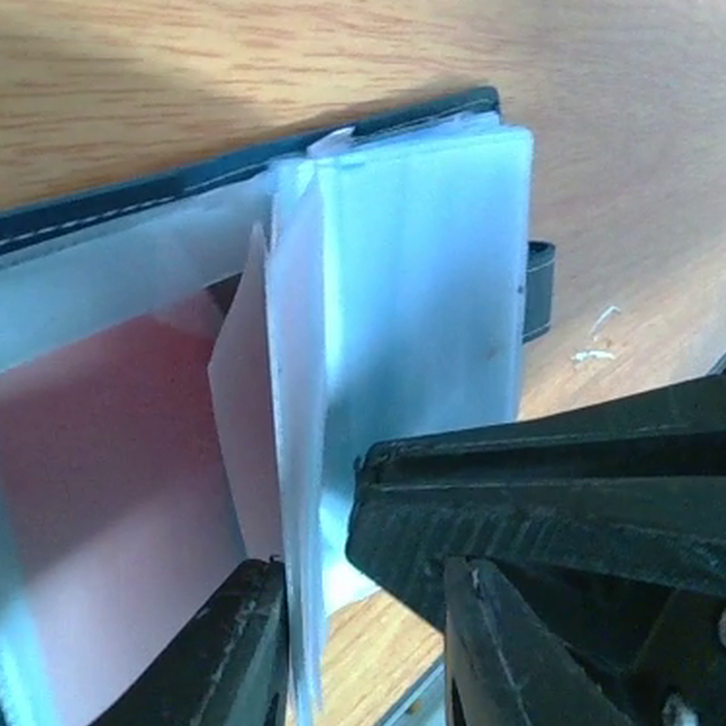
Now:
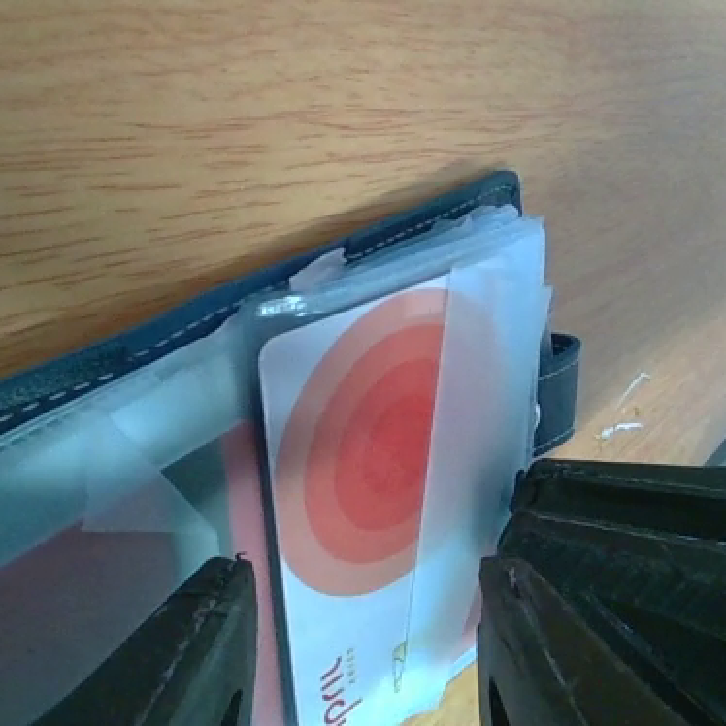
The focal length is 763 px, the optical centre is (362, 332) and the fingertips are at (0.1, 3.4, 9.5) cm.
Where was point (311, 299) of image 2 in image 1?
[327, 162]
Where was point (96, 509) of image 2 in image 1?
[161, 305]
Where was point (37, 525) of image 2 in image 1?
[118, 307]
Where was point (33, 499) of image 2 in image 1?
[114, 286]
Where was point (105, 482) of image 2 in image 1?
[167, 284]
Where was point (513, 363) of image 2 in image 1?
[499, 250]
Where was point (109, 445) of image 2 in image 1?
[169, 255]
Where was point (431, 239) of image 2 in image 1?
[425, 129]
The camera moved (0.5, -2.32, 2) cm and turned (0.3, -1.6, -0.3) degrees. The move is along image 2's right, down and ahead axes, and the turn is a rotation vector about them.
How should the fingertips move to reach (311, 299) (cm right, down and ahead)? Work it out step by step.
Same point in image 1: (327, 162)
Lens distortion: small
Without the rotation = (327, 162) rotated by (-0.3, 1.6, 0.3) degrees = (349, 166)
Shift in y = 166 − 299 = -133 px
Pixels from centre = 166 − 332 = -166 px
Depth = (focal length × move down − pixels from centre × move ahead) ÷ shift = (763 × (-2.32) − (-166) × 2) ÷ (-133) = (-1770.16 − (-332)) ÷ (-133) = -1438.16 ÷ (-133) = 10.8 cm
Right of the camera = (x − centre x) × depth ÷ focal length = (311 − 362) × 10.8 ÷ 763 = -0.7 cm
Down from the camera = (y − centre y) × depth ÷ focal length = (299 − 332) × 10.8 ÷ 763 = -0.5 cm
Offset = (right, down, depth) − fingertips = (-0.7, -0.5, 10.8) − (0.1, 3.4, 9.5) = (-0.8, -3.9, 1.3) cm
If I closed now, would that point be between the fingertips? no
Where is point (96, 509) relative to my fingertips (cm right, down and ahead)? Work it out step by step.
Same point in image 1: (161, 305)
Lens distortion: small
Without the rotation = (161, 305) rotated by (-0.3, 1.6, 0.3) degrees = (184, 308)
Shift in y = 308 − 509 = -201 px
Pixels from centre = 308 − 332 = -24 px
Depth = (focal length × move down − pixels from centre × move ahead) ÷ shift = (763 × (-2.32) − (-24) × 2) ÷ (-201) = (-1770.16 − (-48)) ÷ (-201) = -1722.16 ÷ (-201) = 8.6 cm
Right of the camera = (x − centre x) × depth ÷ focal length = (96 − 362) × 8.6 ÷ 763 = -3.0 cm
Down from the camera = (y − centre y) × depth ÷ focal length = (509 − 332) × 8.6 ÷ 763 = 2.0 cm
Offset = (right, down, depth) − fingertips = (-3.0, 2.0, 8.6) − (0.1, 3.4, 9.5) = (-3.1, -1.4, -0.9) cm
If I closed now, would that point be between the fingertips? maybe
